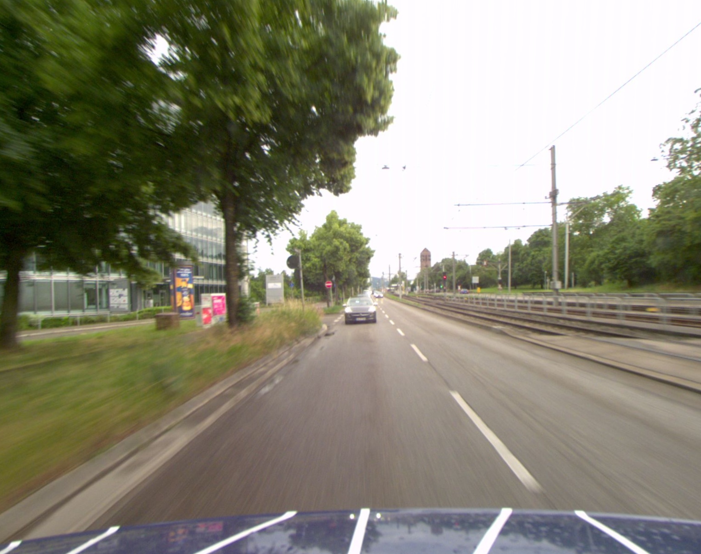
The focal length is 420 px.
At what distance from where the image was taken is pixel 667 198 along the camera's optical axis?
3932 centimetres

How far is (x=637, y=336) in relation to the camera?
12508mm

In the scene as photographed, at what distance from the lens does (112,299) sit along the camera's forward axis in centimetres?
4172

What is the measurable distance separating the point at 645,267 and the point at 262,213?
41.6m

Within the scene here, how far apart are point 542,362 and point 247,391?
21.0 feet

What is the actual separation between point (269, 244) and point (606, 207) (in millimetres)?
69457

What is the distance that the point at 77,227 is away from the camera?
12.9 m

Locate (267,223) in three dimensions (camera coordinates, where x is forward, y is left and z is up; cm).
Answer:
(1228, 237, 150)

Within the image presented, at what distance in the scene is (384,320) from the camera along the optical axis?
25.6m

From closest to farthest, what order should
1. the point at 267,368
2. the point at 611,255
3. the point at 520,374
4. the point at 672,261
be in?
the point at 520,374 < the point at 267,368 < the point at 672,261 < the point at 611,255

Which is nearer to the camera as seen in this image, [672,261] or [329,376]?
[329,376]

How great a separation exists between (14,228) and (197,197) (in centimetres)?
437

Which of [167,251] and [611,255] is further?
[611,255]

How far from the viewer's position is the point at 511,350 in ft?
36.5

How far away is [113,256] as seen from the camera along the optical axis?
1407 centimetres

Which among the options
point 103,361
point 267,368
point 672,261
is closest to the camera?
point 103,361

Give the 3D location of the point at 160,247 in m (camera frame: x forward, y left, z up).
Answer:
(14.18, 6.26, 0.94)

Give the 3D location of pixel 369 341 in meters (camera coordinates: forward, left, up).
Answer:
(14.16, -0.66, -2.22)

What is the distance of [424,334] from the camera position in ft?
53.4

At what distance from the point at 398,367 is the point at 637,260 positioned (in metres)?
40.1

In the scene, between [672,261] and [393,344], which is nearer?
[393,344]

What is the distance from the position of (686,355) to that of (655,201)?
49.4m

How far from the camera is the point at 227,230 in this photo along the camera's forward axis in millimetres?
11166
